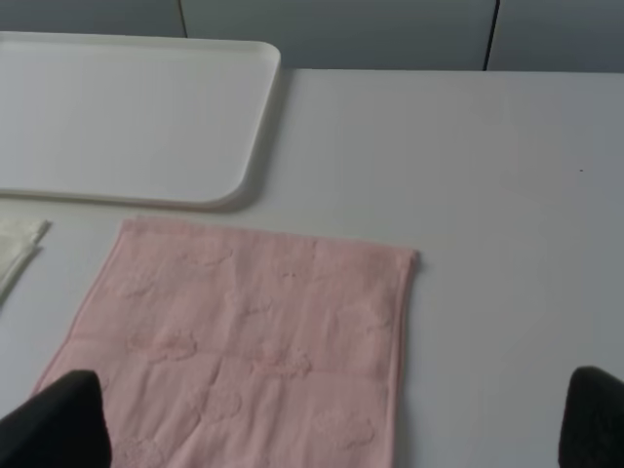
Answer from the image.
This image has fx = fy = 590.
camera range to the pink towel at (x=253, y=341):
0.418 meters
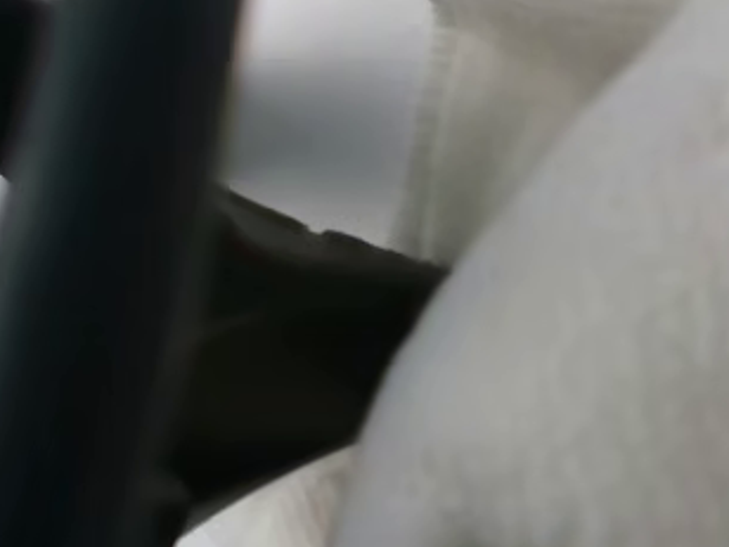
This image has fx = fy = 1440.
camera range to the surface at (x=353, y=50):
0.206 meters
